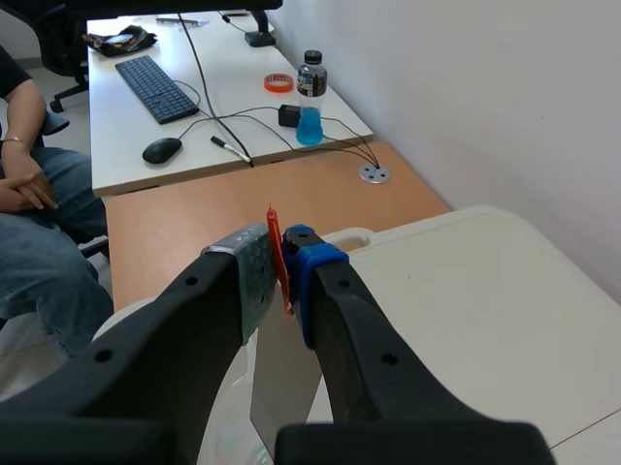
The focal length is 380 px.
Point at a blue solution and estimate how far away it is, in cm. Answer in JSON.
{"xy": [309, 133], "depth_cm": 96.4}
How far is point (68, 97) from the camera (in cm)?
235.3
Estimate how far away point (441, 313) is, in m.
0.402
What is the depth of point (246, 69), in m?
1.252
